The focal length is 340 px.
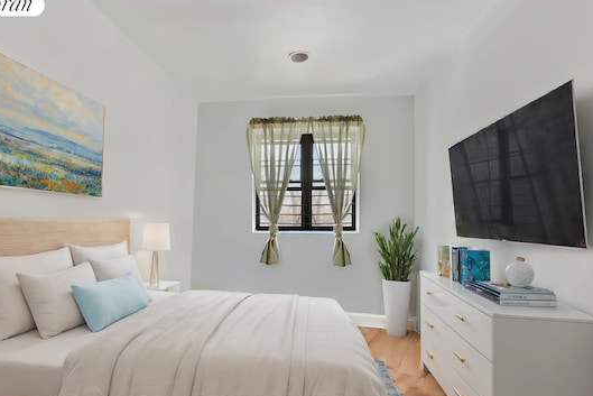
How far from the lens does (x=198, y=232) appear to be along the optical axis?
436cm

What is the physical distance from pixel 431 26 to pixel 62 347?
3.30m

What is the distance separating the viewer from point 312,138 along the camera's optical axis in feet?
14.2

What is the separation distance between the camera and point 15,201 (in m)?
1.93

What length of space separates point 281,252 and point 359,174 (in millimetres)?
1375

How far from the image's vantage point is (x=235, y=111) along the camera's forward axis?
174 inches

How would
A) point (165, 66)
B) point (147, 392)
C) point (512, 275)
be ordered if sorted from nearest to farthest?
point (147, 392), point (512, 275), point (165, 66)

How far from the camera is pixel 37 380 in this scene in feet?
4.74

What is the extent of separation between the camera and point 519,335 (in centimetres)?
158

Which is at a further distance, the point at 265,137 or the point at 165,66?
the point at 265,137

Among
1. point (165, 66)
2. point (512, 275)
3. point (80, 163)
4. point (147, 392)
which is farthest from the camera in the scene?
point (165, 66)

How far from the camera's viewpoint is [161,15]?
8.59 feet

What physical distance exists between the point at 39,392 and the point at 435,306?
2.43 metres

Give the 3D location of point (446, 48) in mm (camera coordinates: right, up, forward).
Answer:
(1342, 1334, 3156)

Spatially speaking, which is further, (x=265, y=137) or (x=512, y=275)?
(x=265, y=137)

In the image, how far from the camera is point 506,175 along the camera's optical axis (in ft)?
6.85

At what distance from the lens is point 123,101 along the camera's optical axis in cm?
293

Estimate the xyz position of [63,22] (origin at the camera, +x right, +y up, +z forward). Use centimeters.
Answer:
(-159, 118, 227)

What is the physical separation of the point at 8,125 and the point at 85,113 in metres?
0.63

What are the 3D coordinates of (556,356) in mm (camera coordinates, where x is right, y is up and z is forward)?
(1166, -713, 1540)

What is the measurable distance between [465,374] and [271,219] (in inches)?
107

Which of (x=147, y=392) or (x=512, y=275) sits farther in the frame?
(x=512, y=275)

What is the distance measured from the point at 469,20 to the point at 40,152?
126 inches
